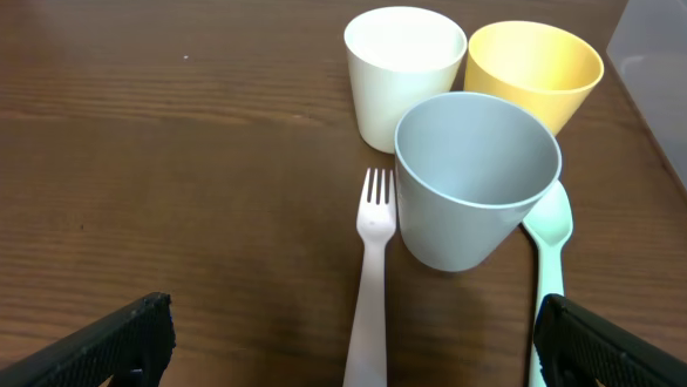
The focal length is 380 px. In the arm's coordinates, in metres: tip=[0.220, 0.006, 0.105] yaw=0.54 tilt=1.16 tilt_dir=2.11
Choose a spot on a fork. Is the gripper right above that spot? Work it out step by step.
Fork: at (365, 339)
Spot straight below the gripper: below the picture
Gap right in the picture ≈ 0.010 m
Gap up in the picture ≈ 0.030 m
Picture right, in the arm's axes = (cos(yaw), sin(yaw)) = (cos(0.54), sin(0.54)) = (0.858, 0.514)
Picture up, in the arm's axes = (-sin(yaw), cos(yaw)) = (-0.514, 0.858)
Move = gap right · picture right + gap up · picture up = 0.010 · (0.858, 0.514) + 0.030 · (-0.514, 0.858) = (-0.007, 0.031) m
Goal = tip + move = (0.220, 0.006) + (-0.007, 0.031) = (0.213, 0.037) m
Length of the move = √((-0.007)² + 0.031²) = 0.032 m
Lined up (within 0.02 m)? 0.032 ≥ 0.02, so no
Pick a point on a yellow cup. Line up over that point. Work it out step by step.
Yellow cup: at (535, 66)
Spot straight below the gripper: below the picture
Gap right in the picture ≈ 0.127 m
Gap up in the picture ≈ 0.191 m
Picture right, in the arm's axes = (cos(yaw), sin(yaw)) = (cos(0.54), sin(0.54)) = (0.858, 0.514)
Picture up, in the arm's axes = (-sin(yaw), cos(yaw)) = (-0.514, 0.858)
Move = gap right · picture right + gap up · picture up = 0.127 · (0.858, 0.514) + 0.191 · (-0.514, 0.858) = (0.011, 0.229) m
Goal = tip + move = (0.220, 0.006) + (0.011, 0.229) = (0.231, 0.235) m
Length of the move = √(0.011² + 0.229²) = 0.229 m
Lined up before moving (within 0.02 m)? 0.229 ≥ 0.02, so no
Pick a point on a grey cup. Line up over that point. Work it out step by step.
Grey cup: at (477, 150)
Spot straight below the gripper: below the picture
Gap right in the picture ≈ 0.075 m
Gap up in the picture ≈ 0.119 m
Picture right, in the arm's axes = (cos(yaw), sin(yaw)) = (cos(0.54), sin(0.54)) = (0.858, 0.514)
Picture up, in the arm's axes = (-sin(yaw), cos(yaw)) = (-0.514, 0.858)
Move = gap right · picture right + gap up · picture up = 0.075 · (0.858, 0.514) + 0.119 · (-0.514, 0.858) = (0.003, 0.141) m
Goal = tip + move = (0.220, 0.006) + (0.003, 0.141) = (0.223, 0.147) m
Length of the move = √(0.003² + 0.141²) = 0.141 m
Lined up before moving (within 0.02 m)? 0.141 ≥ 0.02, so no
